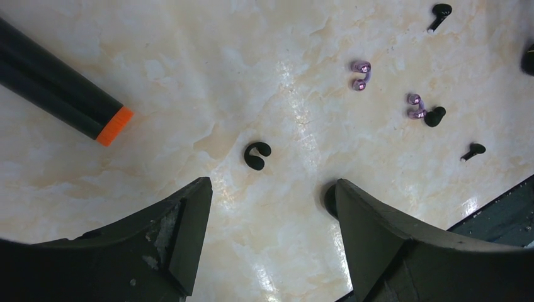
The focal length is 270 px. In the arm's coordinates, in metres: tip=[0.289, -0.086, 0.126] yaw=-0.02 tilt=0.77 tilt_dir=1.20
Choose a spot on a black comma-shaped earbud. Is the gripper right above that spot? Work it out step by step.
Black comma-shaped earbud: pixel (254, 162)
Going straight down, the gripper lands at: (233, 153)
Error right in the picture ~ 0.019 m
Error up in the picture ~ -0.008 m
Picture right, in the arm's axes = (cos(yaw), sin(yaw)) = (cos(-0.02), sin(-0.02)) = (1.000, -0.020)
Picture up, in the arm's axes = (-sin(yaw), cos(yaw)) = (0.020, 1.000)
Move = error right * picture right + error up * picture up = 0.019 * (1.000, -0.020) + (-0.008) * (0.020, 1.000) = (0.019, -0.008) m
Goal = tip + move = (0.289, -0.086) + (0.019, -0.008) = (0.308, -0.094) m
Length of the move = sqrt(0.019**2 + (-0.008)**2) = 0.021 m
Lined up (within 0.02 m)? 0.021 >= 0.02, so no
